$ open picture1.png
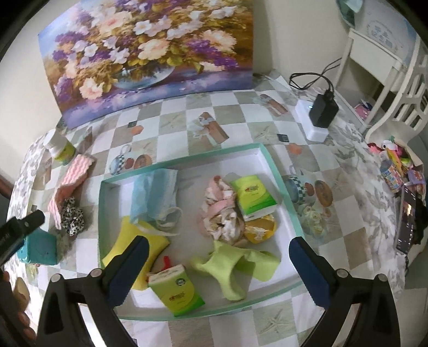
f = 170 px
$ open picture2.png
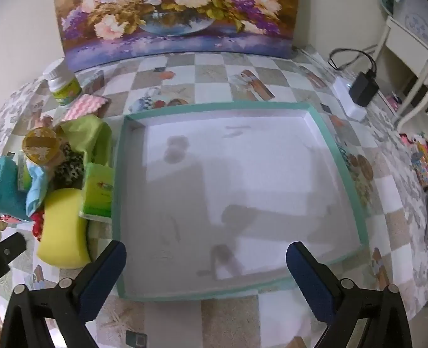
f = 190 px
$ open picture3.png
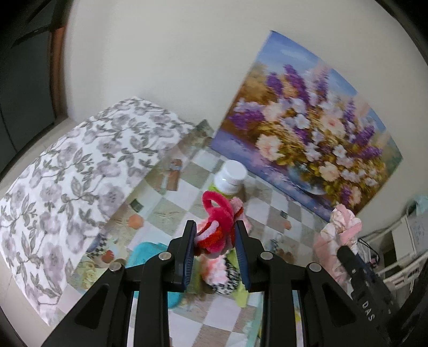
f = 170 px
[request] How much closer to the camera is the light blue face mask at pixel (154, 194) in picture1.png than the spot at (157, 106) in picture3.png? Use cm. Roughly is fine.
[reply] 30 cm.
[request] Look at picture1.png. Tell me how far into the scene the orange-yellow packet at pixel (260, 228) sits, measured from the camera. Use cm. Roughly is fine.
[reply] Approximately 22 cm.
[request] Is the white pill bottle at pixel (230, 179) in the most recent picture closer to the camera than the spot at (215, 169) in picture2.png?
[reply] No.
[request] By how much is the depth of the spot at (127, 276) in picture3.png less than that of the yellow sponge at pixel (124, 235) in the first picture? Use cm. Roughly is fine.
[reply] 14 cm.
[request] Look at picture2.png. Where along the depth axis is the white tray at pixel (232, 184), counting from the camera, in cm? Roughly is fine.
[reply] Approximately 23 cm.
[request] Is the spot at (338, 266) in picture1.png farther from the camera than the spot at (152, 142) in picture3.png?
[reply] No.
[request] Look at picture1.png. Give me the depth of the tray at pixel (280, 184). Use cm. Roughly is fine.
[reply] Approximately 24 cm.
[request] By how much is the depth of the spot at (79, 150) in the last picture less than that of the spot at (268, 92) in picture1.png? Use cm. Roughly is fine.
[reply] 9 cm.
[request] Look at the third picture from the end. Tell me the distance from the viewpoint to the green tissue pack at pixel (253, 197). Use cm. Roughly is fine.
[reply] Approximately 22 cm.
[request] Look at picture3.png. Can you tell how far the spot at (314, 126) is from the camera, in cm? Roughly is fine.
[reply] Approximately 36 cm.
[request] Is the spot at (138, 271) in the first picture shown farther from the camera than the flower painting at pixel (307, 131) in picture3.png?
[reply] No.
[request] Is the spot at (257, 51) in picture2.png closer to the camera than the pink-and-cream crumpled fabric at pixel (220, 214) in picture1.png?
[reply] No.
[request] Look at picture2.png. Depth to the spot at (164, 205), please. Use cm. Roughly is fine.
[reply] Approximately 21 cm.
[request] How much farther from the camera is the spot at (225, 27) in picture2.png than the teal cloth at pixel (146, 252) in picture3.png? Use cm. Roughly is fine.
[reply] 16 cm.
